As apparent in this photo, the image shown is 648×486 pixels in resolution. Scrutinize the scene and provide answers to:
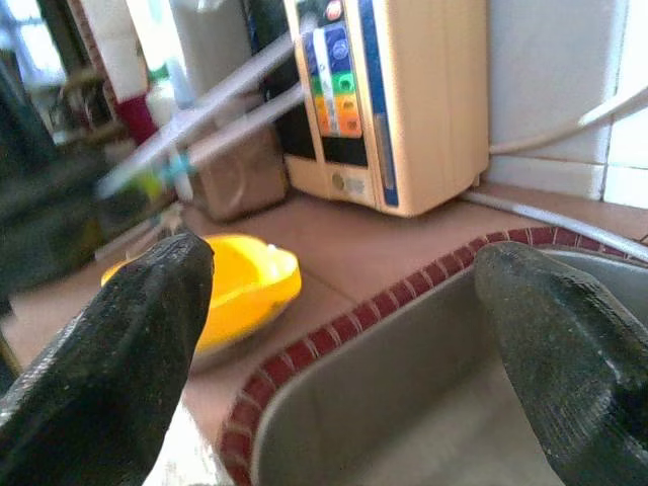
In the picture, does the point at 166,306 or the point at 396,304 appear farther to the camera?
the point at 396,304

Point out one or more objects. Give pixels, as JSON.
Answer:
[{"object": "bowl", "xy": [237, 290]}]

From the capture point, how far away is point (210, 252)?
0.097 meters

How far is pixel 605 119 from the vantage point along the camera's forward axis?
0.359 metres

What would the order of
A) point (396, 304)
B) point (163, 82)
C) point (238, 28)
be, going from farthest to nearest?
point (163, 82) > point (238, 28) > point (396, 304)

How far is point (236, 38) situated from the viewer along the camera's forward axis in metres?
0.492

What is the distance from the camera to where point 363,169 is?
0.406 m

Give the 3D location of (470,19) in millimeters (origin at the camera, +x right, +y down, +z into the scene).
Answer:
(139, -202, 371)

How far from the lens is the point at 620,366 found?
5.6 cm

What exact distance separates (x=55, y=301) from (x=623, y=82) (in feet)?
1.900

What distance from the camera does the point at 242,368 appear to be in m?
0.275

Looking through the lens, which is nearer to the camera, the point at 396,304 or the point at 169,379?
the point at 169,379

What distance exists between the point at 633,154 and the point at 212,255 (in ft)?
1.318

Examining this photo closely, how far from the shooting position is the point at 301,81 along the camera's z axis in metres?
0.434

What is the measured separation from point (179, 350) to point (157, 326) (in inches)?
0.42

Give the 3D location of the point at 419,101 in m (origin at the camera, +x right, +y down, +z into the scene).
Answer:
(0.087, -0.120, 0.355)

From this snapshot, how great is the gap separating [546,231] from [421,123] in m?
0.147

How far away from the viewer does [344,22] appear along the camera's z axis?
35.2cm
